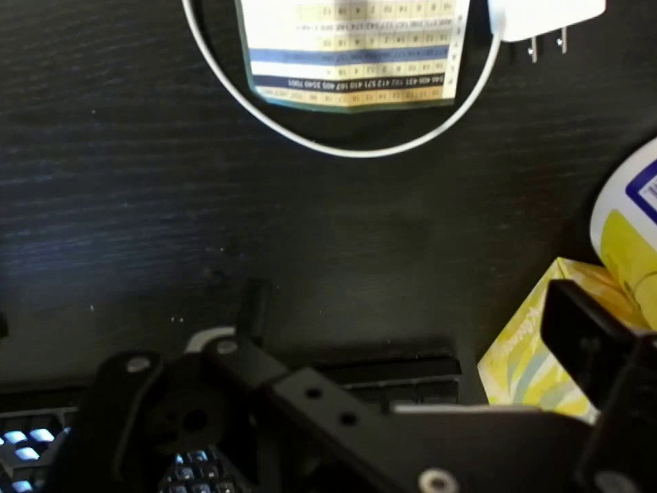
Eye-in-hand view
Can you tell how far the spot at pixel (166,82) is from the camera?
24.3 cm

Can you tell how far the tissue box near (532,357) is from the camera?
32.8 cm

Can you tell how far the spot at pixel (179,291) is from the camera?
32.6 cm

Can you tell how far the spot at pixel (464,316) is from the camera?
35.2 cm

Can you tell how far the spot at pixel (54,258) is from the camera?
30.4 cm

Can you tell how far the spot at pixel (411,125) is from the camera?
26.4 cm

